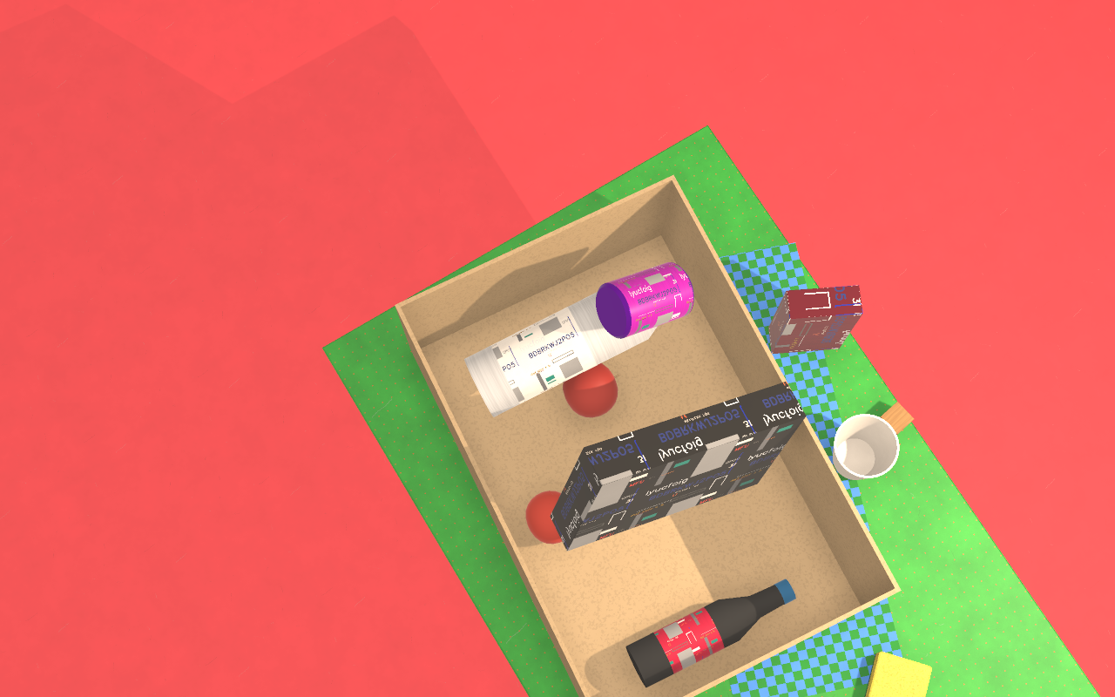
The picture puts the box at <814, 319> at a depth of 2.01 metres.
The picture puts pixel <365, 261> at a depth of 2.89 metres.
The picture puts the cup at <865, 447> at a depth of 2.13 metres.
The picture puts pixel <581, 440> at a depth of 2.14 metres.
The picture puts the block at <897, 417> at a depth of 2.12 metres.
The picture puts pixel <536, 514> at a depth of 2.05 metres.
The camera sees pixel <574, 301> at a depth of 2.19 metres.
